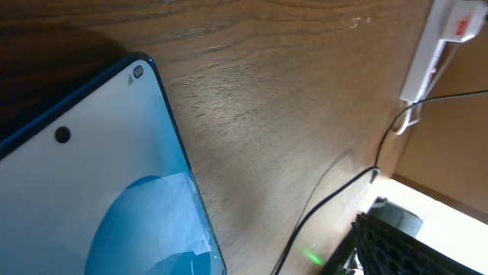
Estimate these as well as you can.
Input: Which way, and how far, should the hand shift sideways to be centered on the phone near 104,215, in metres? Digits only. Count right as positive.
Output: -0.042
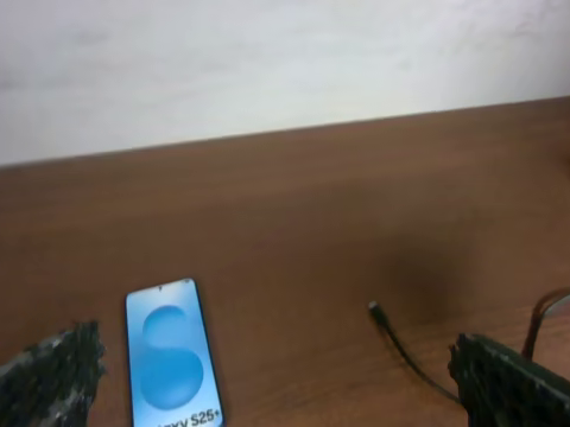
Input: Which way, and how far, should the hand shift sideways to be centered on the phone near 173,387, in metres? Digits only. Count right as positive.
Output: -0.098
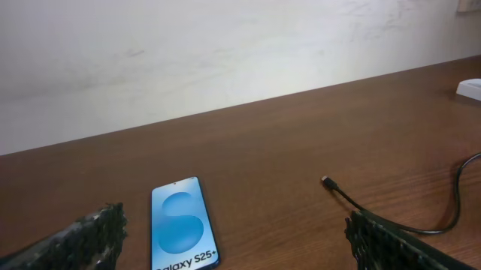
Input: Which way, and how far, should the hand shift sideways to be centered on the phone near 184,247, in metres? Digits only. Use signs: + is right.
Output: -0.065
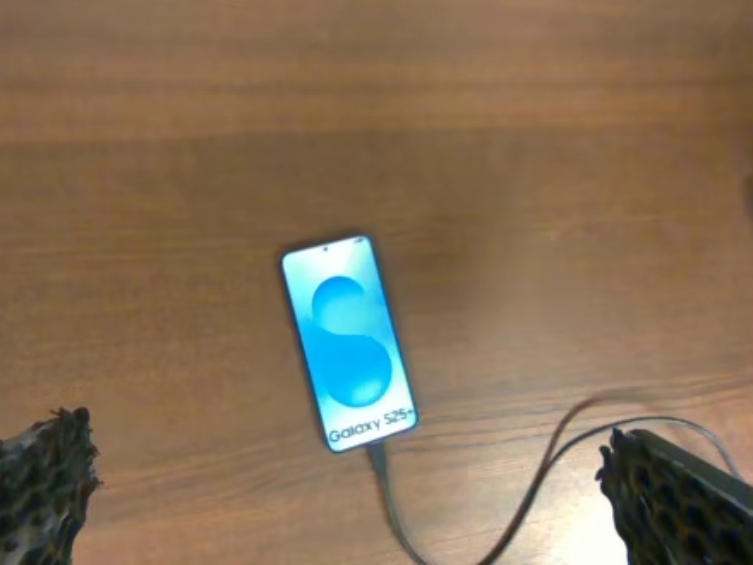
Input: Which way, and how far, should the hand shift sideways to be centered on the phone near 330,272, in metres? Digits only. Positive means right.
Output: -0.023
